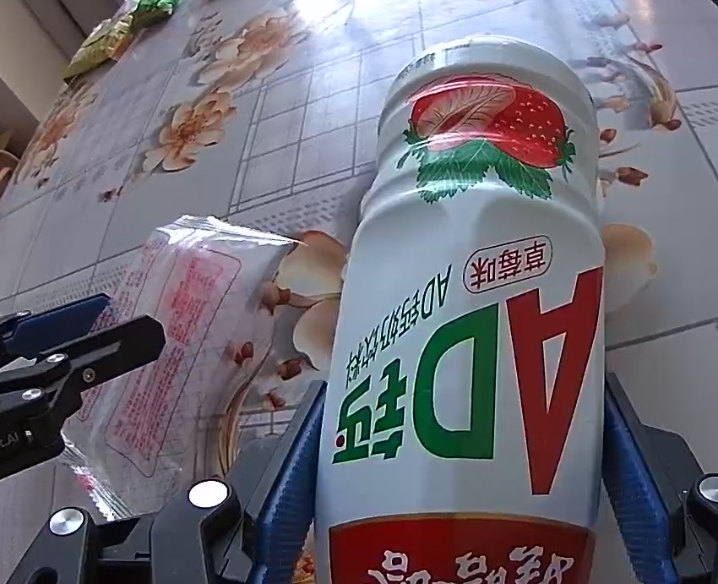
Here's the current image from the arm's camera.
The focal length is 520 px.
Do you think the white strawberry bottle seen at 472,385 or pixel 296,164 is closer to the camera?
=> white strawberry bottle seen at 472,385
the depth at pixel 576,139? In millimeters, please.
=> 108
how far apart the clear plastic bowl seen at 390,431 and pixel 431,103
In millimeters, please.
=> clear plastic bowl not visible
